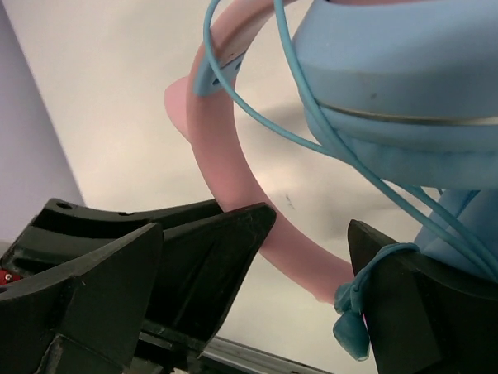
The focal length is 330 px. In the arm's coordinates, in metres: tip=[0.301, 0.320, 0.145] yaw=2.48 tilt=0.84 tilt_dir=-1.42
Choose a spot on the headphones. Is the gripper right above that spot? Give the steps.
Headphones: pixel (415, 98)
Where the gripper would land: (361, 171)
Offset right in the picture ≈ 0.066 m
Offset up in the picture ≈ 0.062 m
Picture right, in the arm's axes = (cos(yaw), sin(yaw)) = (cos(2.48), sin(2.48)) = (-0.789, 0.614)
Picture up, in the arm's axes = (-sin(yaw), cos(yaw)) = (-0.614, -0.789)
Move = offset right × picture right + offset up × picture up = 0.066 × (-0.789, 0.614) + 0.062 × (-0.614, -0.789) = (-0.090, -0.008) m
New position = tip + move = (0.301, 0.320) + (-0.090, -0.008) = (0.211, 0.312) m
Distance to move = √((-0.090)² + (-0.008)²) = 0.090 m
Lined up (within 0.02 m)? 0.090 ≥ 0.02, so no
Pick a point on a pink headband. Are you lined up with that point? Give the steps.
Pink headband: pixel (204, 119)
Where the gripper would land: (361, 171)
Offset right in the picture ≈ -0.028 m
Offset up in the picture ≈ 0.048 m
Picture right, in the arm's axes = (cos(yaw), sin(yaw)) = (cos(2.48), sin(2.48)) = (-0.789, 0.614)
Picture up, in the arm's axes = (-sin(yaw), cos(yaw)) = (-0.614, -0.789)
Move = offset right × picture right + offset up × picture up = -0.028 × (-0.789, 0.614) + 0.048 × (-0.614, -0.789) = (-0.007, -0.055) m
New position = tip + move = (0.301, 0.320) + (-0.007, -0.055) = (0.294, 0.265) m
Distance to move = √((-0.007)² + (-0.055)²) = 0.055 m
Lined up (within 0.02 m)? 0.055 ≥ 0.02, so no
